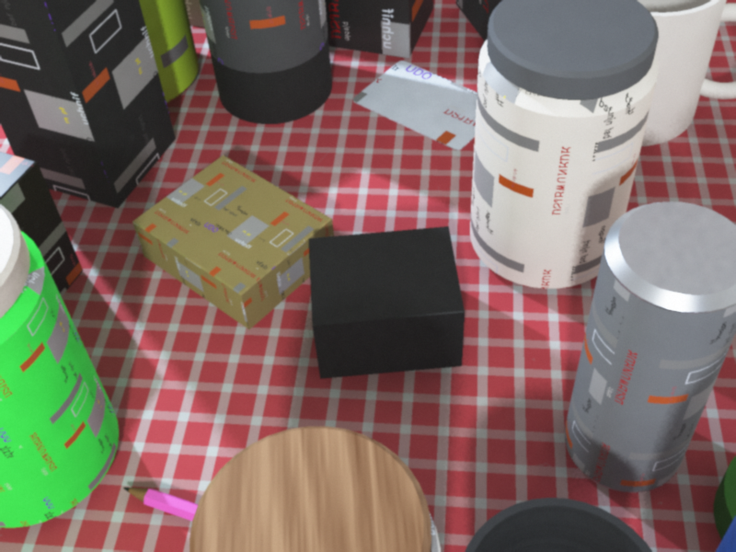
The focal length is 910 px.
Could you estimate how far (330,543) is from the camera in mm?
243

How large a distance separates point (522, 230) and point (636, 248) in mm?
132

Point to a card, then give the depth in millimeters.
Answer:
(423, 104), 591 millimeters

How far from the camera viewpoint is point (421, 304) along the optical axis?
426 mm

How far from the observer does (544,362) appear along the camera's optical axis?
45.4 cm

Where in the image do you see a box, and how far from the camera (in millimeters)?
[233, 239], 479 millimeters

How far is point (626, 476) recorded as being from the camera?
15.39 inches

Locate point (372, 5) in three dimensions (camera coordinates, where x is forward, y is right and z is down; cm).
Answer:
(60.3, 0.3, -17.8)

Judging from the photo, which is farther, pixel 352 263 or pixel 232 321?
pixel 232 321

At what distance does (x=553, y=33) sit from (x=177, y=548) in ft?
0.91

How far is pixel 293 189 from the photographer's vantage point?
1.789ft

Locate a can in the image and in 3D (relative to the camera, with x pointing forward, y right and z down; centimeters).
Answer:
[652, 343], at (32.3, 10.1, 2.4)

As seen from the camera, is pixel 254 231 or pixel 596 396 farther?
pixel 254 231

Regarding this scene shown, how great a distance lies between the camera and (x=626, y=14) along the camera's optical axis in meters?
0.41

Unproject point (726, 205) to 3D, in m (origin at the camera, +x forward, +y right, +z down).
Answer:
(0.519, 0.204, -0.040)

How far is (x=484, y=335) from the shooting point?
0.47 metres

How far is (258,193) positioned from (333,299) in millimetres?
101

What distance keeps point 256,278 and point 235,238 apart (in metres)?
0.03

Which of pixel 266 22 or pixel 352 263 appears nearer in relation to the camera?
pixel 352 263

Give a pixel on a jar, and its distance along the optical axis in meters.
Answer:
[558, 133], 0.400 meters

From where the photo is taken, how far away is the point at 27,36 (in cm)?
46.0
